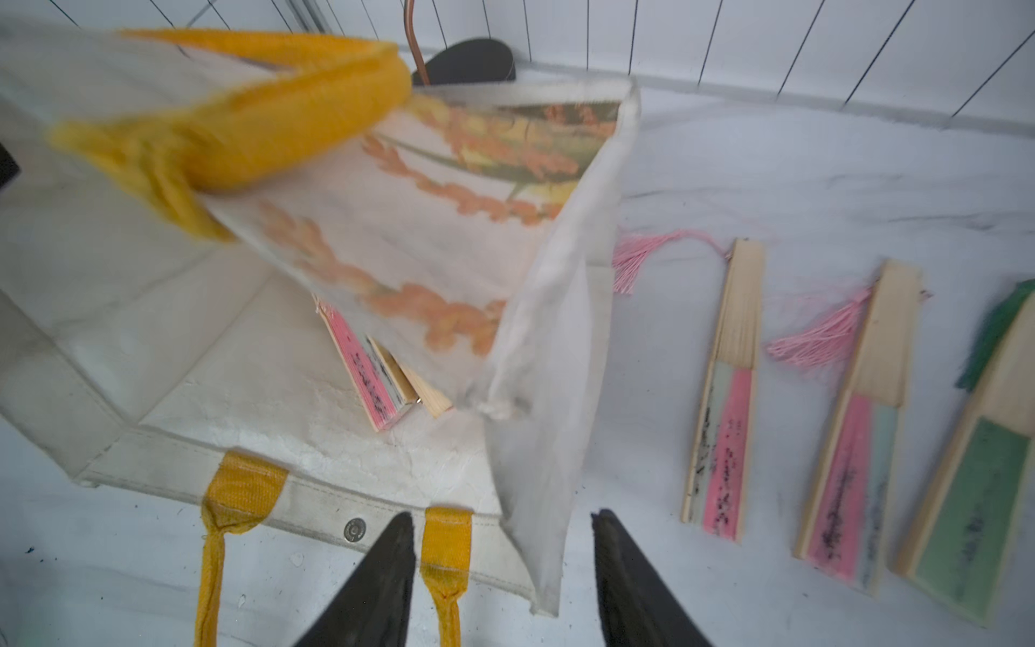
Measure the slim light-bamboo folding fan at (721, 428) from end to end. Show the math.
Real span ≈ 21.3 cm
Edges: (711, 532), (741, 239)
Span in the image = √((741 - 711)² + (532 - 239)²) = 295 px
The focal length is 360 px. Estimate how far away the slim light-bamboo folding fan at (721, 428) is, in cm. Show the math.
Distance = focal length · real span / span in the image = 360 · 21.3 / 295 = 26.0 cm
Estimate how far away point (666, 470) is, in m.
0.25
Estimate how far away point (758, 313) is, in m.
0.28
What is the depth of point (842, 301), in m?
0.27
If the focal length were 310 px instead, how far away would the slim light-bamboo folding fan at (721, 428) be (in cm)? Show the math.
Distance = focal length · real span / span in the image = 310 · 21.3 / 295 = 22.4 cm
